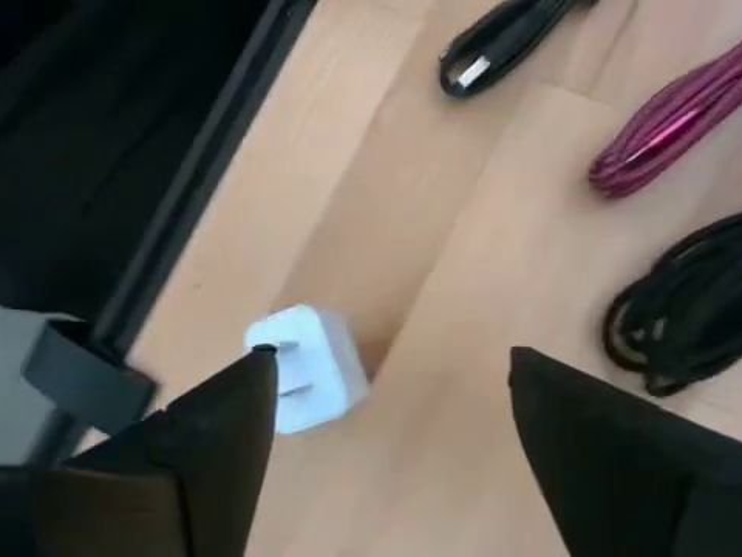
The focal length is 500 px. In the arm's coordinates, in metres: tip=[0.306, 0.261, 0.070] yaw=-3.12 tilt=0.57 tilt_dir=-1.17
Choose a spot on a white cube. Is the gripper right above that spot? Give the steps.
White cube: pixel (306, 369)
Going straight down, the gripper lands at: (419, 365)
Error right in the image: about -0.027 m
Error up in the image: about -0.001 m
Image right, in the arm's axes = (cos(yaw), sin(yaw)) = (cos(-3.12), sin(-3.12)) = (-1.000, -0.022)
Image up, in the arm's axes = (-sin(yaw), cos(yaw)) = (0.022, -1.000)
Move = error right * image right + error up * image up = -0.027 * (-1.000, -0.022) + (-0.001) * (0.022, -1.000) = (0.027, 0.002) m
Target = tip + move = (0.306, 0.261) + (0.027, 0.002) = (0.333, 0.263) m
Length of the move = sqrt(0.027^2 + 0.002^2) = 0.027 m
Lined up (within 0.02 m)? 0.027 >= 0.02, so no
